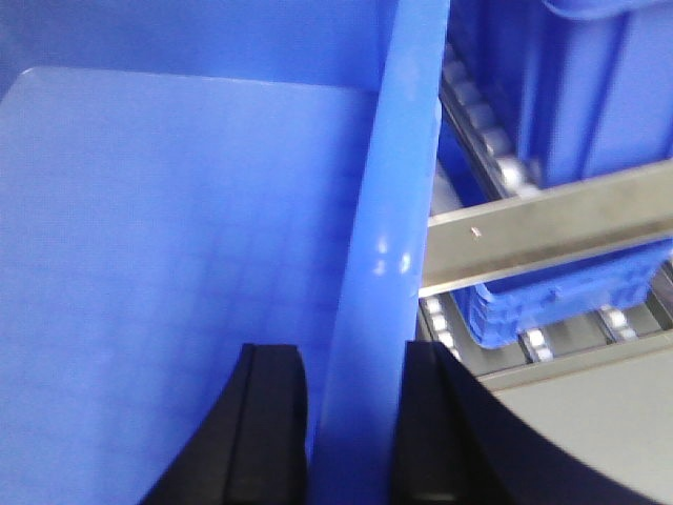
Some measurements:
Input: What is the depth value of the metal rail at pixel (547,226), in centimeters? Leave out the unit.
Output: 44
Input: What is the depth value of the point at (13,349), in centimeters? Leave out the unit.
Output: 28
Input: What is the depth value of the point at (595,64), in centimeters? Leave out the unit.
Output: 34
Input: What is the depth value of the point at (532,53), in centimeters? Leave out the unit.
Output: 36
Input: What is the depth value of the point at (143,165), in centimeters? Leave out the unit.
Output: 33
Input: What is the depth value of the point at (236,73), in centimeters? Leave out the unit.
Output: 36
